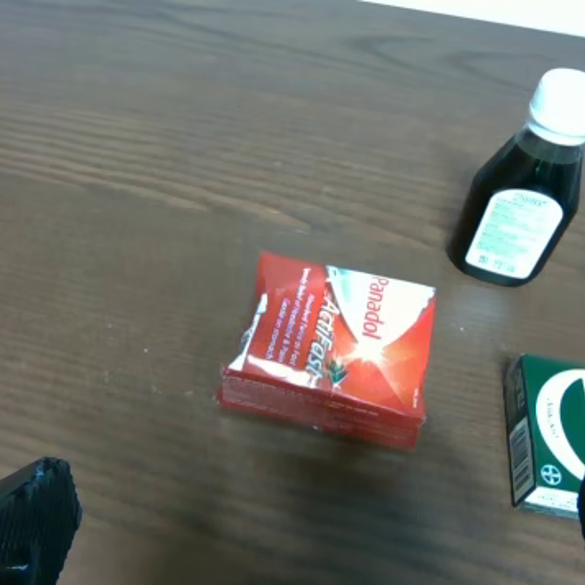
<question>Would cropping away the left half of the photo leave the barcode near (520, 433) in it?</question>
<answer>yes</answer>
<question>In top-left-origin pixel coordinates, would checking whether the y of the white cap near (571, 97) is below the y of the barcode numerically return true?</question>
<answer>yes</answer>
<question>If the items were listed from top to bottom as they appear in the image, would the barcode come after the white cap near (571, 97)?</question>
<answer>yes</answer>
